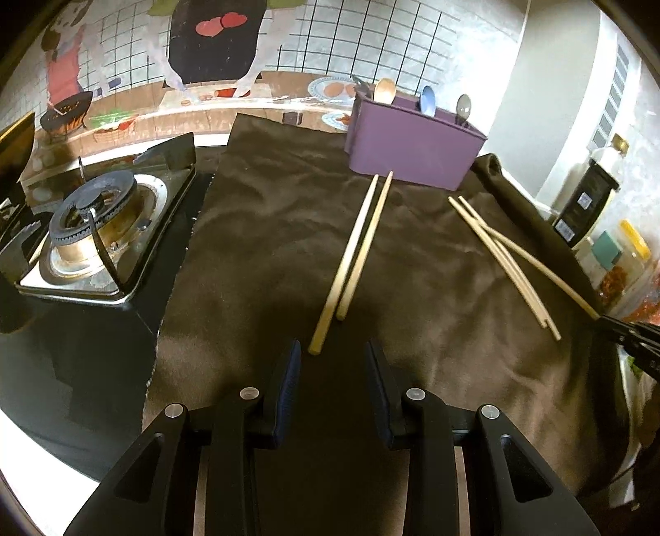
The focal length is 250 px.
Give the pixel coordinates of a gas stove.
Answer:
(95, 231)

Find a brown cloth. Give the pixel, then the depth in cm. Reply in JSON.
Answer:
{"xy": [256, 248], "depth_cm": 19.4}

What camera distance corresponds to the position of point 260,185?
0.784 feet

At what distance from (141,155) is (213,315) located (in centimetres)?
20.4

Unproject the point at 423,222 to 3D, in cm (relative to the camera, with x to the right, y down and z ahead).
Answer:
(10.3, -6.3, 26.6)

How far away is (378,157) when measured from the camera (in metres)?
0.297

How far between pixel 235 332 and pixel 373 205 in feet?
0.633

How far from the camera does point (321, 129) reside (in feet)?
1.267

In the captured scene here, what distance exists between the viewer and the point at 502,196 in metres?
0.335

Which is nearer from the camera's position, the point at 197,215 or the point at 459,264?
the point at 197,215

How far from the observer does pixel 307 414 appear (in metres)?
0.125

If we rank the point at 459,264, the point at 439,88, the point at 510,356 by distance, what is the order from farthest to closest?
the point at 439,88 → the point at 459,264 → the point at 510,356

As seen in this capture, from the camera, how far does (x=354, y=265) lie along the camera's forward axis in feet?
0.668

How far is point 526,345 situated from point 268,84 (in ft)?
1.642

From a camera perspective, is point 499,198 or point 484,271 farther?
point 499,198

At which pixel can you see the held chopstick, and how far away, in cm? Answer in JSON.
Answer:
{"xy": [549, 272], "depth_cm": 26.0}

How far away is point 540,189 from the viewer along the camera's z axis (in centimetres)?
29.6

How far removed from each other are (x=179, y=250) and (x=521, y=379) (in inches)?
11.97

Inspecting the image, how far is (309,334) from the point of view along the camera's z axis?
157mm

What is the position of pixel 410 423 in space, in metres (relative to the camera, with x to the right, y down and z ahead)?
(0.025, 0.046, 0.068)

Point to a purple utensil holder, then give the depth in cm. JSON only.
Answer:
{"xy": [413, 144], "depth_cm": 28.0}
